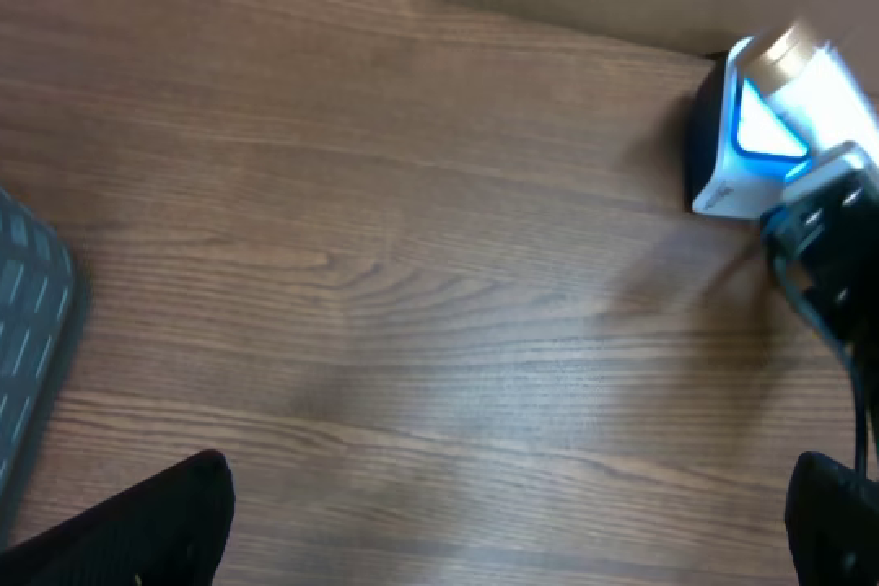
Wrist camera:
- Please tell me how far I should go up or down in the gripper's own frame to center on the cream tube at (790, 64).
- Up: 5.8 cm.
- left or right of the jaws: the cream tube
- Right.
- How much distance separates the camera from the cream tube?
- 31.8 cm.
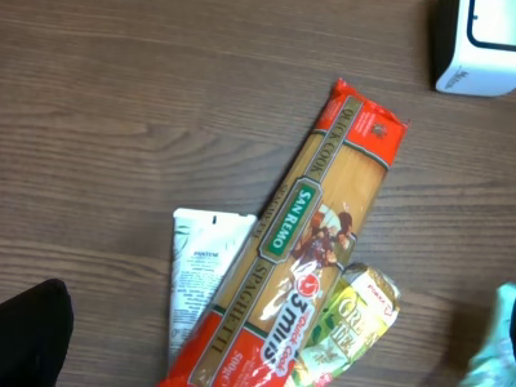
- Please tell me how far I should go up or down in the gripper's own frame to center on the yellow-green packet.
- Down: 19.5 cm.
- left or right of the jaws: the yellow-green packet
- Right.
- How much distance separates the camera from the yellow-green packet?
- 34.3 cm.
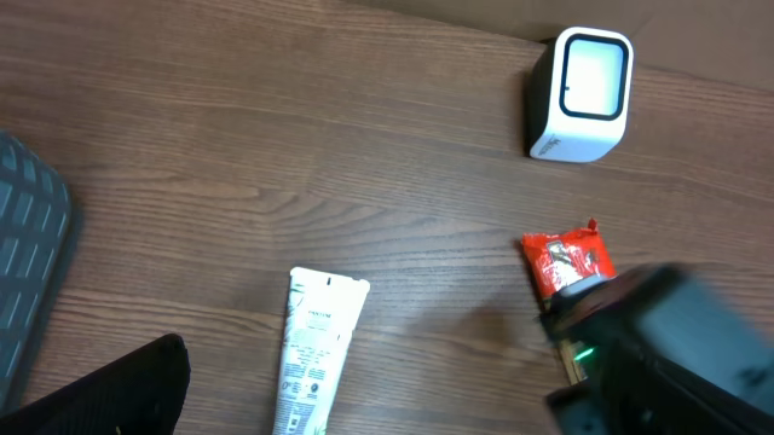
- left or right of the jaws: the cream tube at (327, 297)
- Left.
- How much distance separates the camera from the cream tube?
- 36.9 cm.
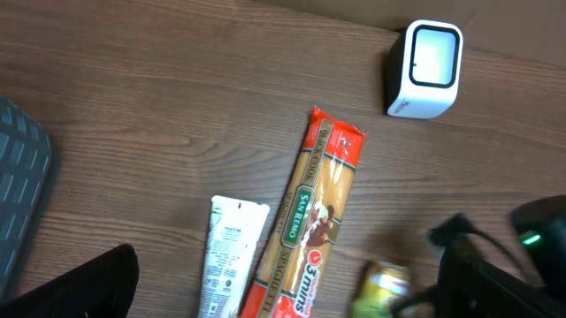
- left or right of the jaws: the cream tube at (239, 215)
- Left.
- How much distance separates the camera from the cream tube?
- 37.0 cm.
